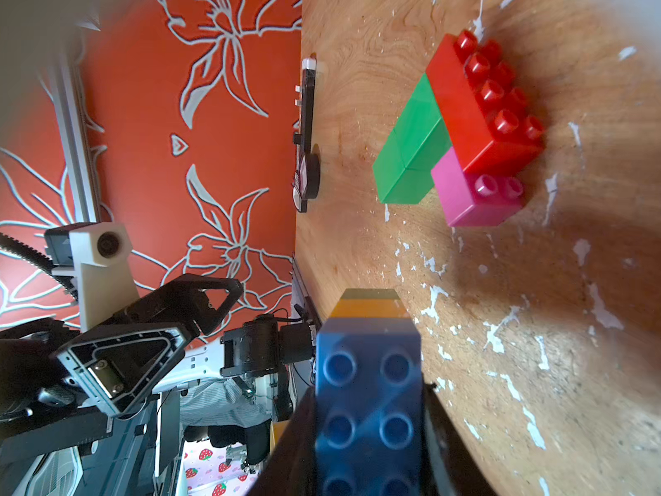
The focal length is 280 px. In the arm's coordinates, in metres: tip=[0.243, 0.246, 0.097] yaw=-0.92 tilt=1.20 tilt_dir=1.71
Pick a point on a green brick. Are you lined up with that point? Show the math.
Green brick: pixel (420, 129)
Where the gripper would land if lowered straight down: (532, 364)
Gap right in the picture ≈ -0.046 m
Gap up in the picture ≈ 0.112 m
Picture right, in the arm's axes = (cos(yaw), sin(yaw)) = (cos(-0.92), sin(-0.92)) = (0.606, -0.796)
Picture up, in the arm's axes = (-sin(yaw), cos(yaw)) = (0.796, 0.606)
Move = gap right · picture right + gap up · picture up = -0.046 · (0.606, -0.796) + 0.112 · (0.796, 0.606) = (0.061, 0.104) m
Target = tip + move = (0.243, 0.246) + (0.061, 0.104) = (0.304, 0.350) m
Length of the move = √(0.061² + 0.104²) = 0.121 m
Lined up (within 0.02 m)? 0.121 ≥ 0.02, so no
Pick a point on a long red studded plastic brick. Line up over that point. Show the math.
Long red studded plastic brick: pixel (497, 137)
Where the gripper would land if lowered straight down: (532, 364)
Gap right in the picture ≈ 0.004 m
Gap up in the picture ≈ 0.091 m
Picture right, in the arm's axes = (cos(yaw), sin(yaw)) = (cos(-0.92), sin(-0.92)) = (0.606, -0.796)
Picture up, in the arm's axes = (-sin(yaw), cos(yaw)) = (0.796, 0.606)
Move = gap right · picture right + gap up · picture up = 0.004 · (0.606, -0.796) + 0.091 · (0.796, 0.606) = (0.075, 0.052) m
Target = tip + move = (0.243, 0.246) + (0.075, 0.052) = (0.318, 0.298) m
Length of the move = √(0.075² + 0.052²) = 0.091 m
Lined up already (within 0.02 m)? 0.091 ≥ 0.02, so no
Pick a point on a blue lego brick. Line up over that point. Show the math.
Blue lego brick: pixel (367, 447)
Where the gripper would land if lowered straight down: (532, 364)
Gap right in the picture ≈ 0.026 m (measured parallel to the ground, though from here the point appears left of the landing spot)
Gap up in the picture ≈ 0.004 m
Picture right, in the arm's axes = (cos(yaw), sin(yaw)) = (cos(-0.92), sin(-0.92)) = (0.606, -0.796)
Picture up, in the arm's axes = (-sin(yaw), cos(yaw)) = (0.796, 0.606)
Move = gap right · picture right + gap up · picture up = 0.026 · (0.606, -0.796) + 0.004 · (0.796, 0.606) = (0.019, -0.018) m
Target = tip + move = (0.243, 0.246) + (0.019, -0.018) = (0.262, 0.228) m
Length of the move = √(0.019² + (-0.018)²) = 0.026 m
Lined up already (within 0.02 m)? 0.026 ≥ 0.02, so no
